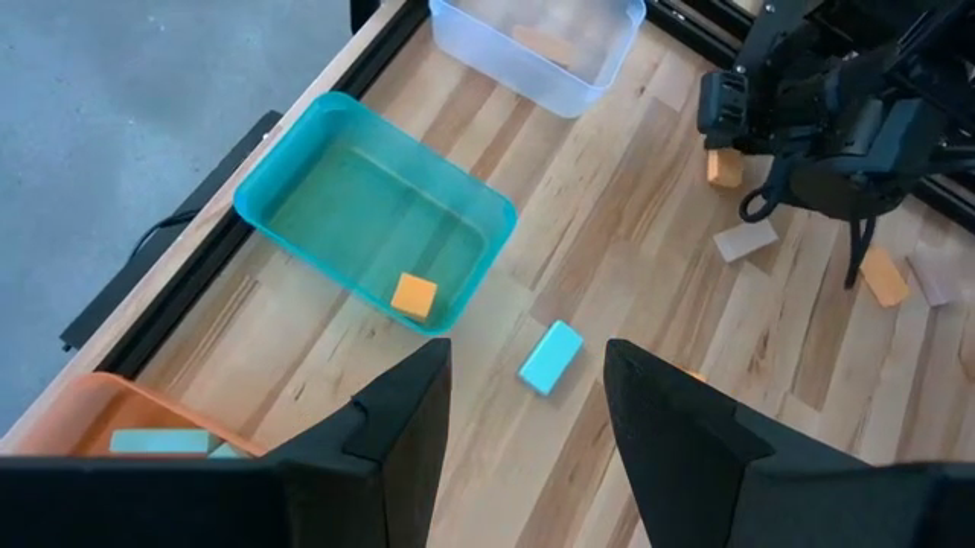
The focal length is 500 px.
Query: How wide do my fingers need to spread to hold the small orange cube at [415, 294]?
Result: About 2.9cm
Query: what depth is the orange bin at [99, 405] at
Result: About 33.5cm
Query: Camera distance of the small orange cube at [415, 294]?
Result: About 39.8cm
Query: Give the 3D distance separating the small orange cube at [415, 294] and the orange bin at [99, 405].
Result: About 23.0cm
